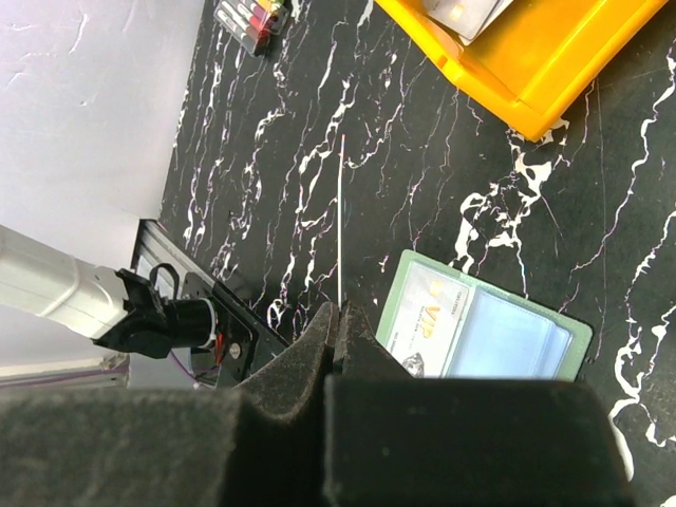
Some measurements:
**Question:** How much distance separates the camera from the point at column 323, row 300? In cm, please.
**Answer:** roughly 46.1 centimeters

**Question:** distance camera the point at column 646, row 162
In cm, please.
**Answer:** roughly 25.6 centimeters

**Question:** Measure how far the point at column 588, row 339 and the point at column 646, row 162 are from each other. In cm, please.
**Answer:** roughly 11.1 centimeters

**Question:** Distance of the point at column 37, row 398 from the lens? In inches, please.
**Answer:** roughly 1.3 inches

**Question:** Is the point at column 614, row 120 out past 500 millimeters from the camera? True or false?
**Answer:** false

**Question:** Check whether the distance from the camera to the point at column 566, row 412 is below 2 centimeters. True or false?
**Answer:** false

